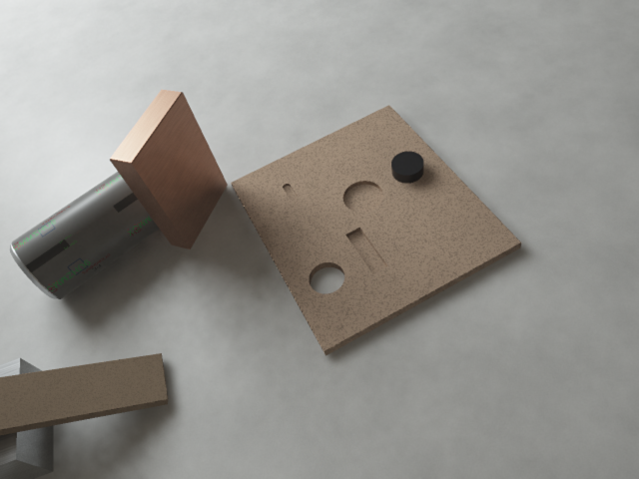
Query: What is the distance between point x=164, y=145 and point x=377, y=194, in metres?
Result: 0.197
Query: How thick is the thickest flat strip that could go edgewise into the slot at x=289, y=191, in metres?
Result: 0.008
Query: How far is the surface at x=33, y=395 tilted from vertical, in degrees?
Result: 65
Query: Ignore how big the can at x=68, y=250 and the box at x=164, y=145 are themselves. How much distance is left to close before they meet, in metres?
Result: 0.004
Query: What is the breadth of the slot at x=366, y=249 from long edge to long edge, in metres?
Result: 0.015
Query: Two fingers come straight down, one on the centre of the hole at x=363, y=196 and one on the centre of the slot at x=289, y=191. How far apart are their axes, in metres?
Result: 0.072
